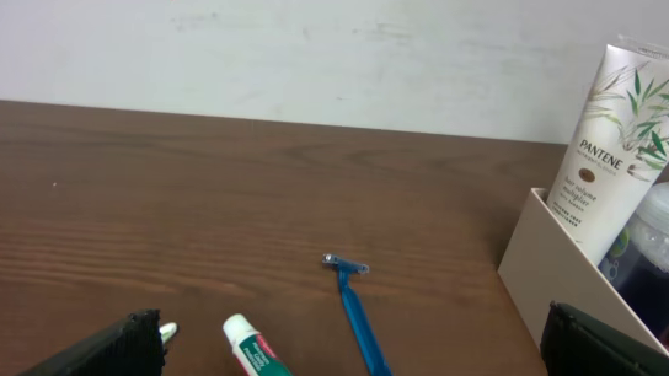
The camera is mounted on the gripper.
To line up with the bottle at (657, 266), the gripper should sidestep right.
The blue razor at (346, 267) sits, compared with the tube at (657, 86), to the left in the photo.
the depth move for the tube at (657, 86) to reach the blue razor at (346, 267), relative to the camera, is farther
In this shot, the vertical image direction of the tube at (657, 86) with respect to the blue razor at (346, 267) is up.
